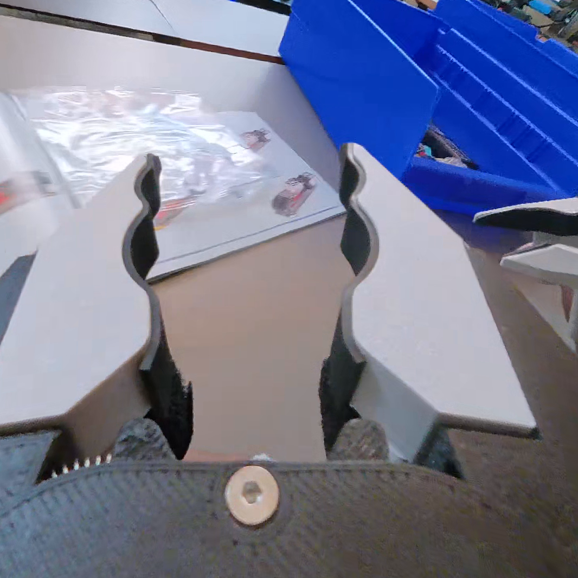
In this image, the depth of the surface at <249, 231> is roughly 264 millimeters.
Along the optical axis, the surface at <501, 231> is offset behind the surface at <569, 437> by 358 millimeters.
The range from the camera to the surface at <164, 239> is 227 millimeters.
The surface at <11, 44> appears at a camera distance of 268 millimeters.
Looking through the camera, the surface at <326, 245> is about 292 millimeters away.
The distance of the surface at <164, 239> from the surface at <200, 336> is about 57 millimeters.
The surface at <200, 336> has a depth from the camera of 206 millimeters.
